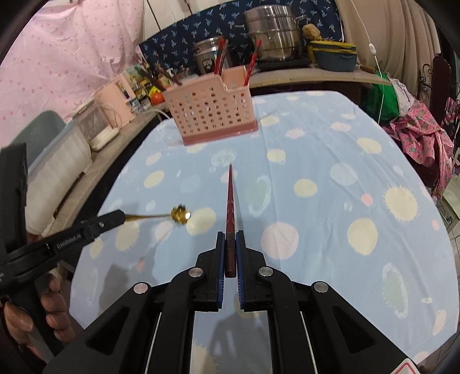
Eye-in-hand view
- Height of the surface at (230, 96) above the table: 8.8 centimetres.
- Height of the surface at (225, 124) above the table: 2.6 centimetres.
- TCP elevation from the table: 7.7 centimetres.
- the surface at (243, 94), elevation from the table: 8.5 centimetres.
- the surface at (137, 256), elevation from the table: 0.0 centimetres.
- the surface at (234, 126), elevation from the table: 1.7 centimetres.
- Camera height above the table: 19.3 centimetres.
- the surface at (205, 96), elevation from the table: 10.3 centimetres.
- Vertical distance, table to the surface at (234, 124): 2.1 centimetres.
